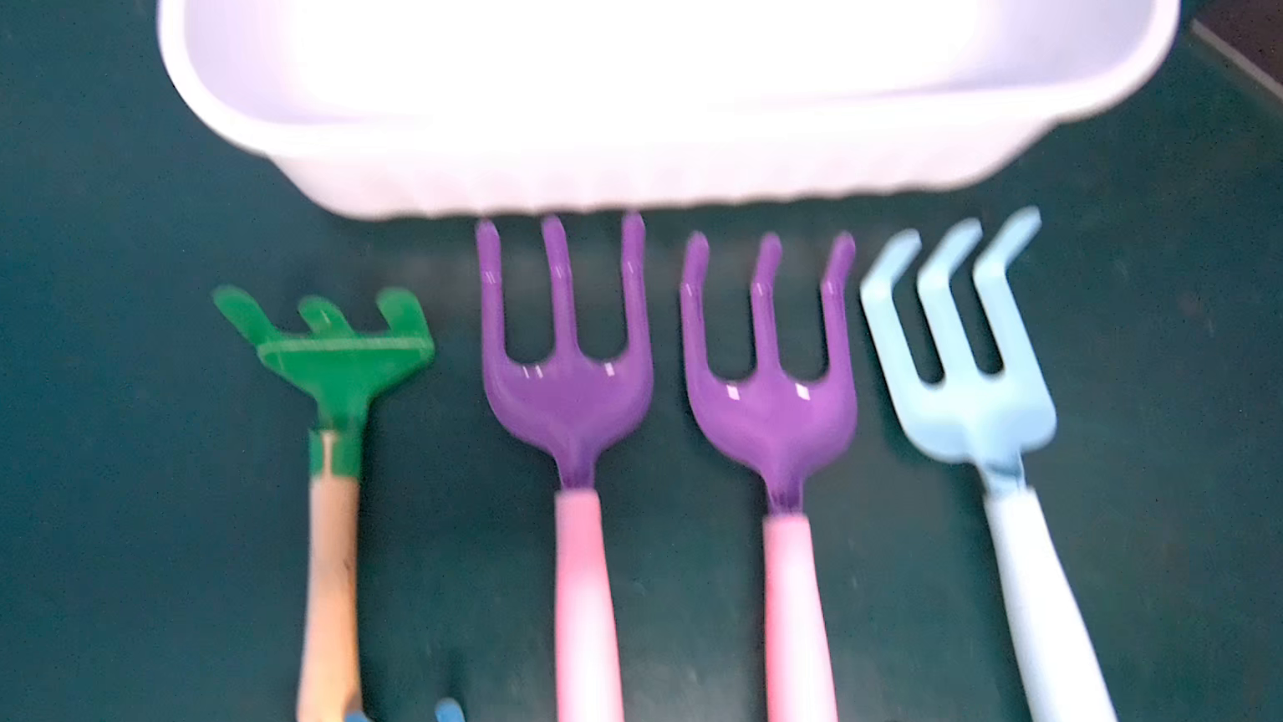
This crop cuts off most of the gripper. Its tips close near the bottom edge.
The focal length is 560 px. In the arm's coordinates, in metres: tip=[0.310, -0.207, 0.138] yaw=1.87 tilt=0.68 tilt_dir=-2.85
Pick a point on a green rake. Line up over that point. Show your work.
Green rake: pixel (328, 363)
Where the gripper would land: (592, 614)
Offset right in the image ≈ -0.107 m
Offset up in the image ≈ 0.090 m
Image right, in the arm's axes = (cos(yaw), sin(yaw)) = (cos(1.87), sin(1.87)) = (-0.295, 0.956)
Image up, in the arm's axes = (-sin(yaw), cos(yaw)) = (-0.956, -0.295)
Move = offset right * image right + offset up * image up = -0.107 * (-0.295, 0.956) + 0.090 * (-0.956, -0.295) = (-0.054, -0.129) m
Target = tip + move = (0.310, -0.207) + (-0.054, -0.129) = (0.256, -0.336) m
Distance to move = sqrt((-0.054)^2 + (-0.129)^2) = 0.140 m
Lined up already (within 0.02 m)? 0.140 >= 0.02, so no
